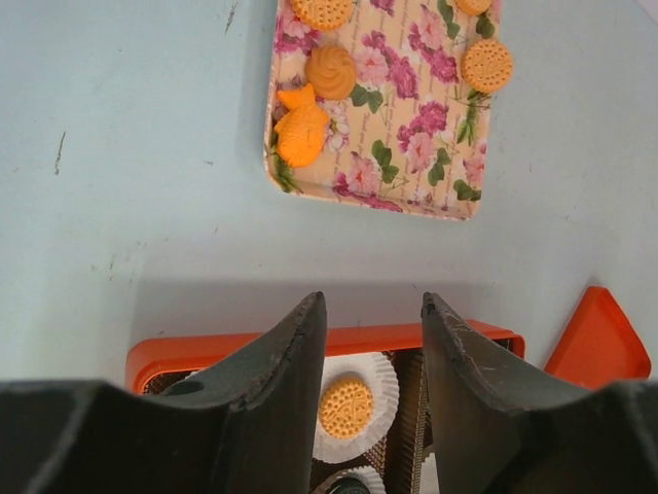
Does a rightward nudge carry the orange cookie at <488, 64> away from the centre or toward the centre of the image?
away from the centre

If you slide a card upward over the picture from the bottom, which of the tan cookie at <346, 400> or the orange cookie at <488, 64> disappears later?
the orange cookie

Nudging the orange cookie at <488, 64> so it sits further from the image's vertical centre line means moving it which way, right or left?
right

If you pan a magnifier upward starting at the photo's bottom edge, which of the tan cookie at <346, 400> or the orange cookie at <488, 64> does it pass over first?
the tan cookie

